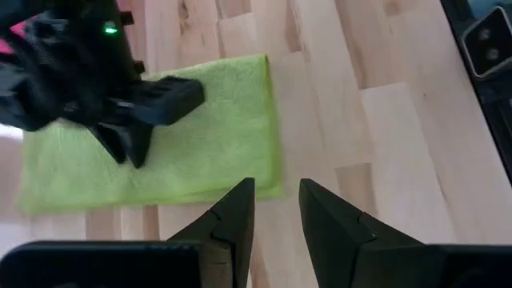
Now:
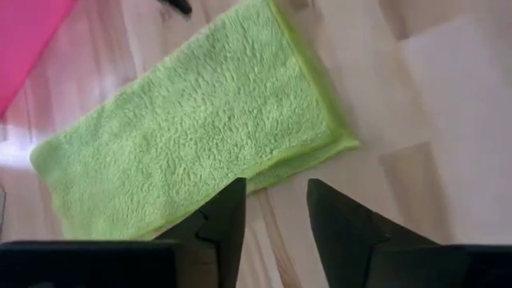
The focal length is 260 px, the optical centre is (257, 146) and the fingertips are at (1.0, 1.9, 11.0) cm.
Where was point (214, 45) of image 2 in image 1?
[212, 80]
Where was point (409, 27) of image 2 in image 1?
[368, 82]
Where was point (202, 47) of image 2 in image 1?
[204, 76]
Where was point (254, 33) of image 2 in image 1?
[244, 84]
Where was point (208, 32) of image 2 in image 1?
[210, 68]
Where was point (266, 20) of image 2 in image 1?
[256, 78]
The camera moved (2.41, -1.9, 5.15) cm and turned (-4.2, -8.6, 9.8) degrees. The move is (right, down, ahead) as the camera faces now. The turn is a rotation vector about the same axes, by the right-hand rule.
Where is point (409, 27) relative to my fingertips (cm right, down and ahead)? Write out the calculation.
Match in image 1: (368, 82)
Lens distortion: small
With the camera's turn undone = (368, 82) rotated by (4.2, 8.6, -9.8) degrees = (405, 32)
Shift in y = 32 − 27 = 5 px, too small to triangulate
Estimated depth ≈ 17.7 cm
Right of the camera = (x − centre x) × depth / focal length = (409 − 257) × 17.7 / 260 = 10.3 cm
Down from the camera = (y − centre y) × depth / focal length = (27 − 146) × 17.7 / 260 = -8.1 cm
From the fingertips = (right, down, depth) − fingertips = (10.3, -8.1, 17.7) − (1.0, 1.9, 11.0) = (9.3, -10.0, 6.7) cm
Between the fingers? no
